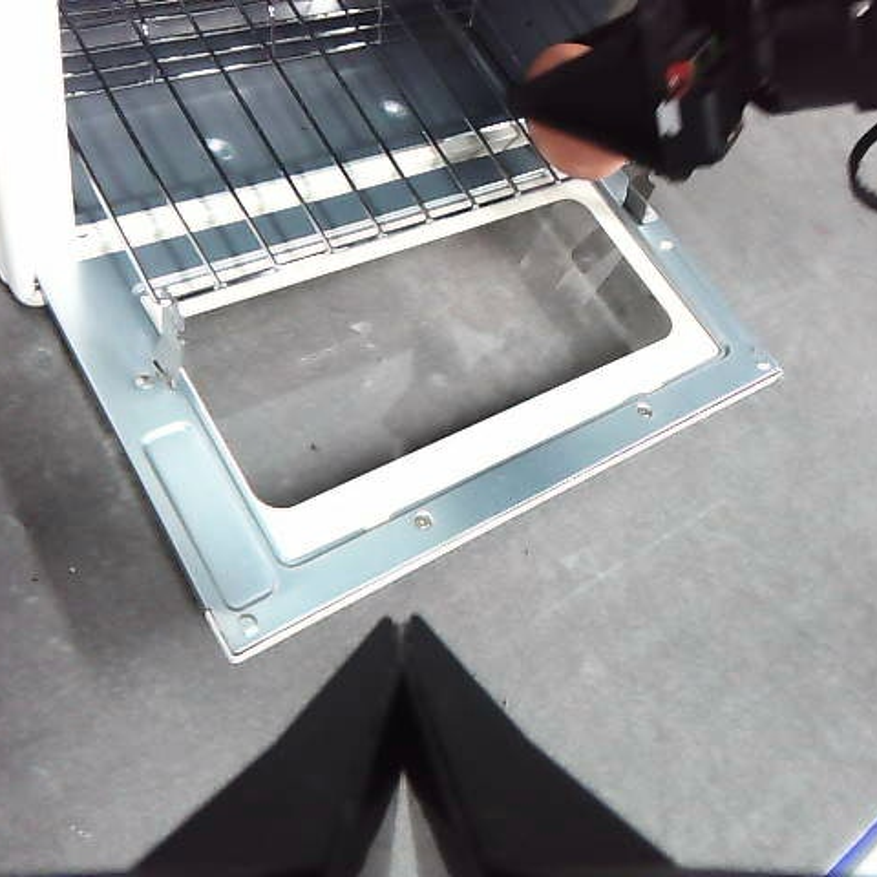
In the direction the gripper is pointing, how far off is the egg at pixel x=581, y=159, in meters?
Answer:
The egg at pixel x=581, y=159: 0.283 m.
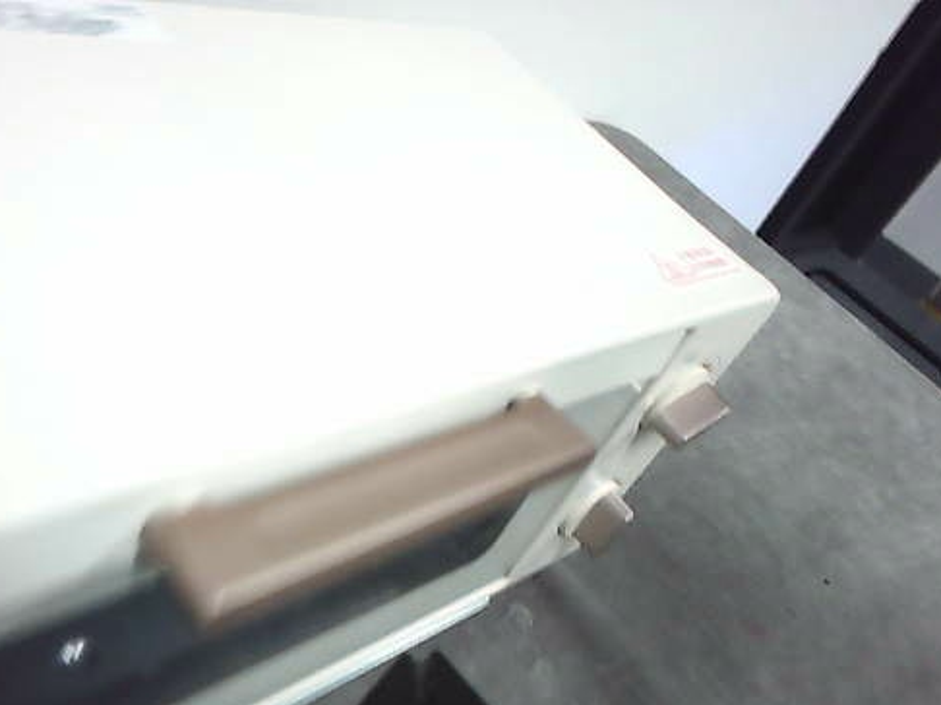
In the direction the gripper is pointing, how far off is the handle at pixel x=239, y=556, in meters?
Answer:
The handle at pixel x=239, y=556: 0.071 m.
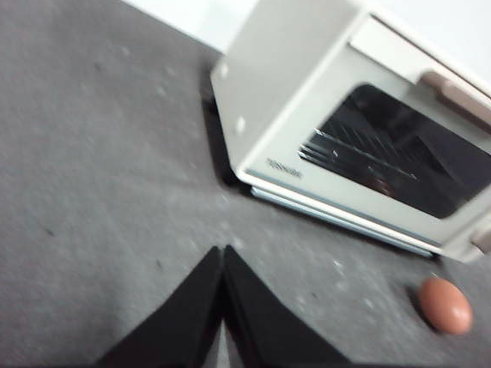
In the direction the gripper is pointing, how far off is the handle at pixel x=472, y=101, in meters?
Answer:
The handle at pixel x=472, y=101: 0.199 m.
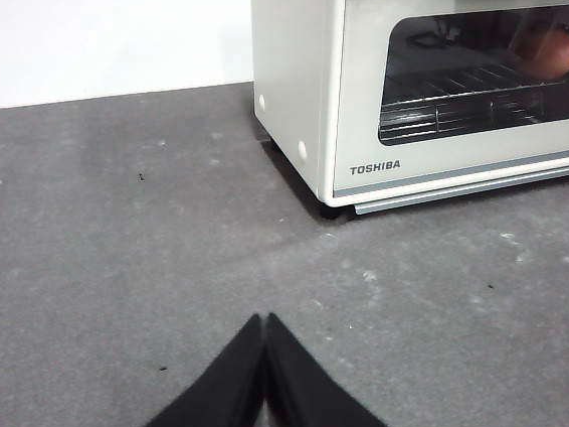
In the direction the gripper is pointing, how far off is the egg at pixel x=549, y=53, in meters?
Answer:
The egg at pixel x=549, y=53: 0.256 m.
